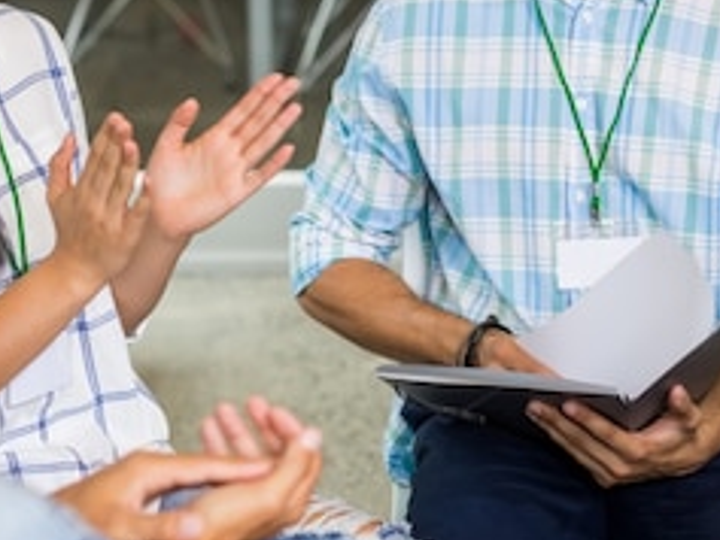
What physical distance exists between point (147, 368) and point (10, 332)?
97.6 inches

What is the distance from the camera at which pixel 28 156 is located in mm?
2328

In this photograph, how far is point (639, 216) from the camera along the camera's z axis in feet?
8.82

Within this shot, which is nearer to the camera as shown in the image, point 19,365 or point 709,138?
point 19,365

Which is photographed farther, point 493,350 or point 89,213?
point 493,350

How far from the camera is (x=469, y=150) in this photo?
271cm

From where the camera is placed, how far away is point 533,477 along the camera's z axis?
2.45m

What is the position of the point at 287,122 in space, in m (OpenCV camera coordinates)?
(-0.07, -0.15, 2.17)

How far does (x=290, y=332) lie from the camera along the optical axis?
4759 millimetres

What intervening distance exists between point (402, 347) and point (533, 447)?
220 millimetres

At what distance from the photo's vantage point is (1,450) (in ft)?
7.28

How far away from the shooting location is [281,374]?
448 centimetres

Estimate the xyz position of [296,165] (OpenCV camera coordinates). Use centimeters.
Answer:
(-15, -26, 533)

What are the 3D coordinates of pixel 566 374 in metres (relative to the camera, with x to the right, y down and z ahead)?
(0.23, 0.12, 2.42)

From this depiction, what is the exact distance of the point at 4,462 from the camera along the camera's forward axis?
2.21m

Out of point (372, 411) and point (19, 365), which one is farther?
point (372, 411)

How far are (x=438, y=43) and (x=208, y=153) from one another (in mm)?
654

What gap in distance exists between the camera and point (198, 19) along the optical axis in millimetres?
5267

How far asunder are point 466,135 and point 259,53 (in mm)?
2611

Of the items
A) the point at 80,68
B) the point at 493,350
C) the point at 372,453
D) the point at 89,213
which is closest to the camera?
the point at 89,213

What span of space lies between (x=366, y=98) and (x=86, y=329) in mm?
616

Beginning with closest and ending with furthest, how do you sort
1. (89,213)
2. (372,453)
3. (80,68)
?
1. (89,213)
2. (372,453)
3. (80,68)

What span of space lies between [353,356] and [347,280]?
1880 millimetres
